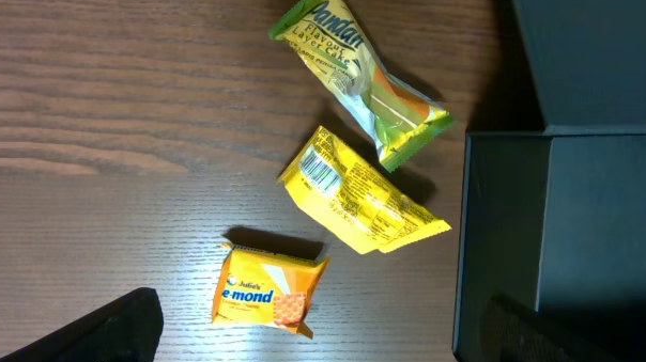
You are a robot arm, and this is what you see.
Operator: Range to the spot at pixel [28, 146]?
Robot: 22 cm
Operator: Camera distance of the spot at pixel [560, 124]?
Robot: 18 cm
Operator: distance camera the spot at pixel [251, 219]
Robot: 25 cm
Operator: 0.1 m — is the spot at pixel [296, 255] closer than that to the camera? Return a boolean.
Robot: False
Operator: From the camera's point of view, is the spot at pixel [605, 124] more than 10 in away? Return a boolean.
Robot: False
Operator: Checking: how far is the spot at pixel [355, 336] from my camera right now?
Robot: 27 cm
